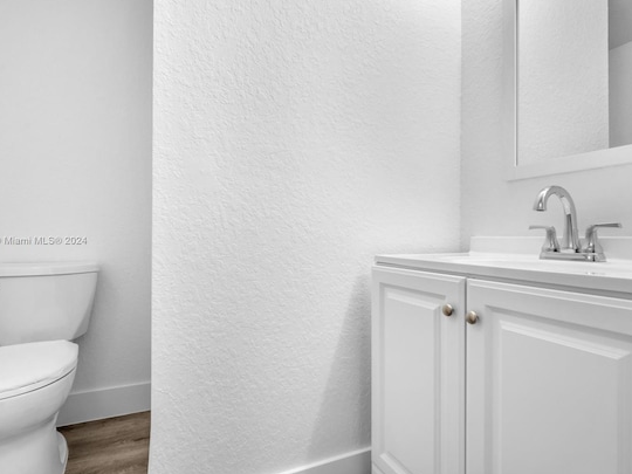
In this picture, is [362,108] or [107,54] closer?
[362,108]

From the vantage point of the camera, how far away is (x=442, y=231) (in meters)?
1.38

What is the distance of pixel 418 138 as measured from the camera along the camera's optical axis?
52.6 inches

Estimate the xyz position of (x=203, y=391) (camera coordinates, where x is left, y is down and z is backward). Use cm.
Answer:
(32, 44, -99)

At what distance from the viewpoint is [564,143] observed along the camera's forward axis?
1.10m

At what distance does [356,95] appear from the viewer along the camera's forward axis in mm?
1213

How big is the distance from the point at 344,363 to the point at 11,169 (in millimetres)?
1614

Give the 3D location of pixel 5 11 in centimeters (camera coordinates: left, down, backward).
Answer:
(132, -96, -149)

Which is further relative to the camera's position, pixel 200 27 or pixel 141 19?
pixel 141 19

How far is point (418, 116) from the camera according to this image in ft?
4.39

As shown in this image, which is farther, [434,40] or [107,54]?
[107,54]

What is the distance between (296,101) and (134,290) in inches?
49.2

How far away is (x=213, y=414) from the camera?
1000mm

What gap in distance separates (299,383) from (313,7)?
3.96 feet

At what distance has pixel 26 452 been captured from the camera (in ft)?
3.64

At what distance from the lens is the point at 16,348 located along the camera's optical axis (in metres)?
1.28

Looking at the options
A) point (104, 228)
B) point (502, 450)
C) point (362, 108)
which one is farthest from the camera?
point (104, 228)

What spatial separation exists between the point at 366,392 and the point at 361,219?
23.8 inches

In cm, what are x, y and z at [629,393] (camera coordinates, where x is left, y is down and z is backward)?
(-48, 24, -54)

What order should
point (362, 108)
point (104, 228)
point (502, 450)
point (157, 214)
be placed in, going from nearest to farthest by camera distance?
point (502, 450), point (157, 214), point (362, 108), point (104, 228)

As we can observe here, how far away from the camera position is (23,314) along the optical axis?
1.36m

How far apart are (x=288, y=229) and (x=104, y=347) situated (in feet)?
4.01

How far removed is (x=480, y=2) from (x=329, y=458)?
1.75 m
